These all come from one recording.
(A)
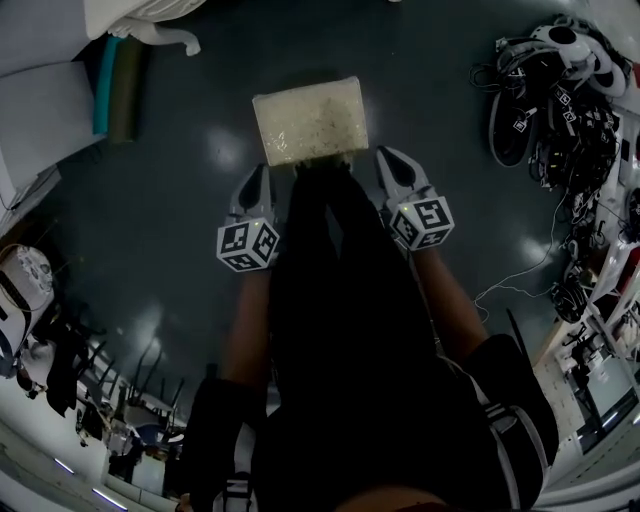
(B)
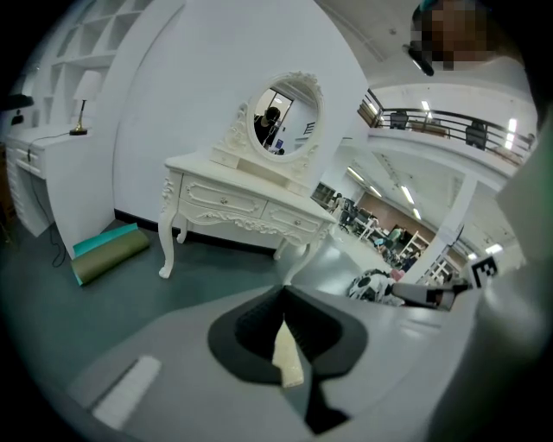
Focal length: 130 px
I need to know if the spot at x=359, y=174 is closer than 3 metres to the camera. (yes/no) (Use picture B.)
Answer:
no
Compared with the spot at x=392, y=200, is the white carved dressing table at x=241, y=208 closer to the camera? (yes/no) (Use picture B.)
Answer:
yes
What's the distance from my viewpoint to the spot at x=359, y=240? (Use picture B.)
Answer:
Along the camera's viewing axis, the spot at x=359, y=240 is 4.59 metres out.
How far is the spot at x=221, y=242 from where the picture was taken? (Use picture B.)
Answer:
By my estimate, the spot at x=221, y=242 is 1.15 metres from the camera.
